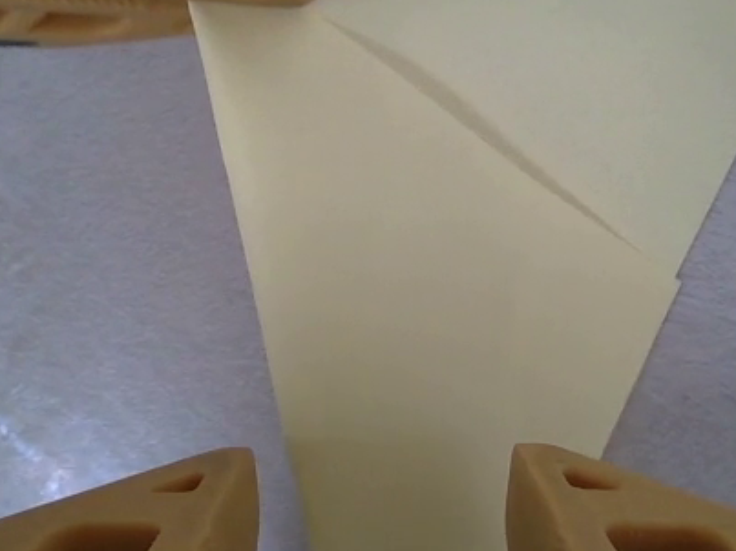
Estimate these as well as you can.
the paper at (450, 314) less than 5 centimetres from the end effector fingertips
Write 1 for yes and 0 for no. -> 1
